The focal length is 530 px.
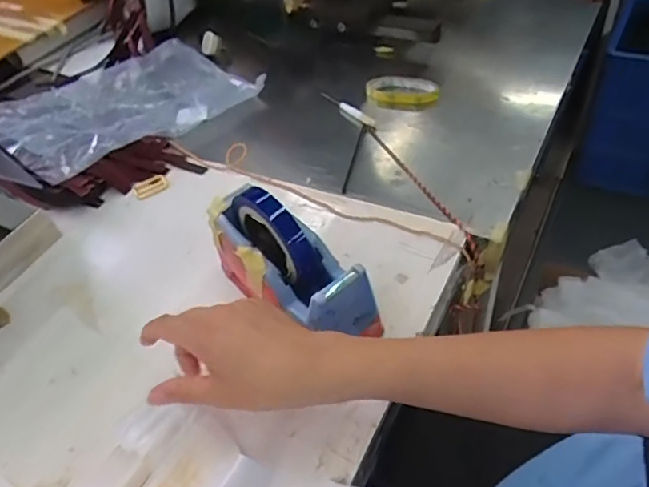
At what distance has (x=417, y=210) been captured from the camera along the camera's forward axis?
2.884ft

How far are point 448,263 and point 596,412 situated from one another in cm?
23.5

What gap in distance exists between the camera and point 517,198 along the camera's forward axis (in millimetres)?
641

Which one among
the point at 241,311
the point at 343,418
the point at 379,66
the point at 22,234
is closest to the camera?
the point at 241,311

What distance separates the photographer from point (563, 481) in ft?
1.605

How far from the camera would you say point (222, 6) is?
1.092 meters

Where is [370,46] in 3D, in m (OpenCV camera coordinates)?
(0.081, -0.342, 0.942)

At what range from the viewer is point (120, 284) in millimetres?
618

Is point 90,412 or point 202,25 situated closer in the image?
point 90,412

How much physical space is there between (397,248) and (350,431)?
222mm

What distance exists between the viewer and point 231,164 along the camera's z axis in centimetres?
73.8

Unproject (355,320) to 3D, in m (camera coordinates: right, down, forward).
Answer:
(0.029, 0.071, 0.485)

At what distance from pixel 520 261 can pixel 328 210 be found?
852 millimetres

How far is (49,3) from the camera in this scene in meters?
1.234

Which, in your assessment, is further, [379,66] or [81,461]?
[379,66]

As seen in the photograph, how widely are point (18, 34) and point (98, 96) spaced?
0.260 meters

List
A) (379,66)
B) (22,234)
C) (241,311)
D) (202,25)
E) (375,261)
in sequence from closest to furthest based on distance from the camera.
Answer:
(241,311) → (375,261) → (22,234) → (379,66) → (202,25)

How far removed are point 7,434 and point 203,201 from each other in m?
0.338

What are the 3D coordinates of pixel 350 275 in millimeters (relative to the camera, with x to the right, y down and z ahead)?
(23, 28, 466)

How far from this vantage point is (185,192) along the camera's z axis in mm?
722

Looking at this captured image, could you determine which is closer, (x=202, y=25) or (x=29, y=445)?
(x=29, y=445)

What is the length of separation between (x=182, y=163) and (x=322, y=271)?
351 millimetres

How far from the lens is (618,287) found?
939 millimetres
